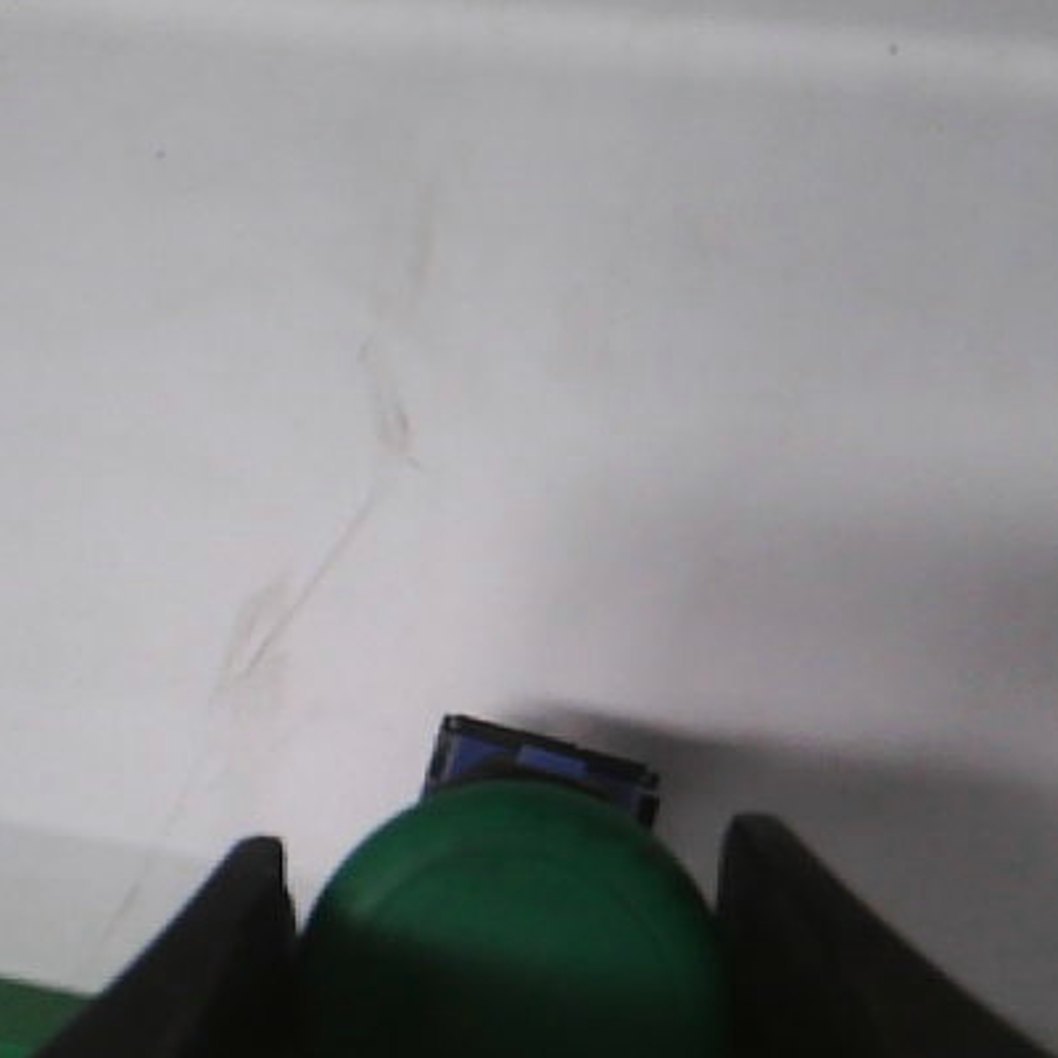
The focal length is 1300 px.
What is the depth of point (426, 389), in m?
0.212
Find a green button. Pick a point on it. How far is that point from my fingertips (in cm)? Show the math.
Where the fingertips would meet: pixel (529, 930), depth: about 11.7 cm
Green button: pixel (513, 993), depth: about 10.3 cm
Forward = object depth - fingertip depth = 10.3 - 11.7 = -1.4 cm
Right of the fingertips: about -0.2 cm
Down from the fingertips: about 0.1 cm
Distance = sqrt(forward^2 + right^2 + down^2) = sqrt((-1.4)^2 + (-0.2)^2 + 0.1^2) = 1.4 cm
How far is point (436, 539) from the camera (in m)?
0.210
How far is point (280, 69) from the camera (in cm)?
21.9
